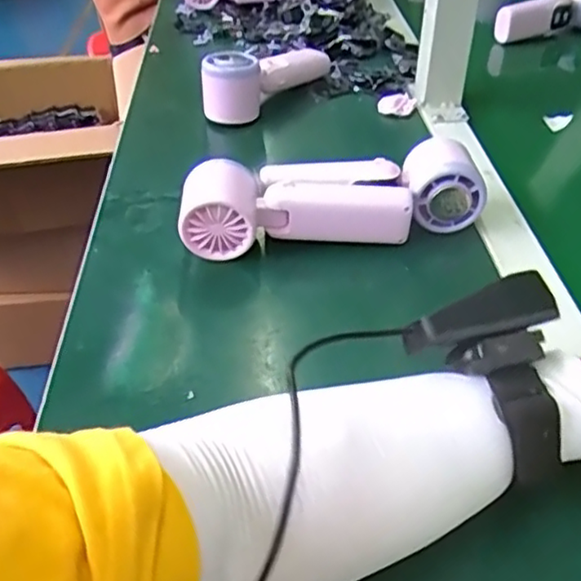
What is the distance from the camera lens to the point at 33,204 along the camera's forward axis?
1053 mm

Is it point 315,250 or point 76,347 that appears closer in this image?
point 76,347

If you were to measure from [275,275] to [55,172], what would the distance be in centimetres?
60.3

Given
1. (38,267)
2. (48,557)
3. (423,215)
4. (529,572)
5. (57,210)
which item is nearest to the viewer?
(48,557)

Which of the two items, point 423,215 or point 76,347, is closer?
point 76,347

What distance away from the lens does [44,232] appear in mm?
1149

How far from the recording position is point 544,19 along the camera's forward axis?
31.96 inches

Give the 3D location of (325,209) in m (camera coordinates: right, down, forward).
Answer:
(0.025, -0.058, 0.465)

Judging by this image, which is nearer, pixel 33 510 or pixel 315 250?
pixel 33 510

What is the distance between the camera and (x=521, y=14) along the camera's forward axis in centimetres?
79.4

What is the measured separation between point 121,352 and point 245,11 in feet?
1.993

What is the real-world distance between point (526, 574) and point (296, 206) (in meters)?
0.275

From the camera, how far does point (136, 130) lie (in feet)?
2.063

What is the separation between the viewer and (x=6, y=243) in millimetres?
1176

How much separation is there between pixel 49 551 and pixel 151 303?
26.6 cm

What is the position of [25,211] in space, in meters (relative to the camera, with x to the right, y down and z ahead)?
(-0.431, -0.128, 1.073)

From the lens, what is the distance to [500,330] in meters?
0.301

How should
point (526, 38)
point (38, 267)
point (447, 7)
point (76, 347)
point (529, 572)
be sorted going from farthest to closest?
point (38, 267) → point (526, 38) → point (447, 7) → point (76, 347) → point (529, 572)

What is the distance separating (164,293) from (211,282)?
36 millimetres

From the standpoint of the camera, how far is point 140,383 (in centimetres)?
38.9

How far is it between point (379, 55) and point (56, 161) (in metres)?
0.474

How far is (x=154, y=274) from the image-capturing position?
46.8cm

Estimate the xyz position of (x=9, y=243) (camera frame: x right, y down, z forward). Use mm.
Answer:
(-500, -83, 1172)
